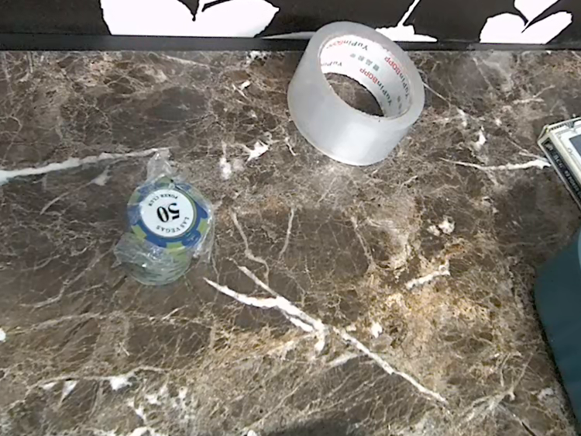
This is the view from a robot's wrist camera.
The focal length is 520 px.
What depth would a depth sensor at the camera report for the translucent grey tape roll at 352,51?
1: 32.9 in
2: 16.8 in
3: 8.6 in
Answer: 2
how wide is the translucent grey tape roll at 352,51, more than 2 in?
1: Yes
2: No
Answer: 1
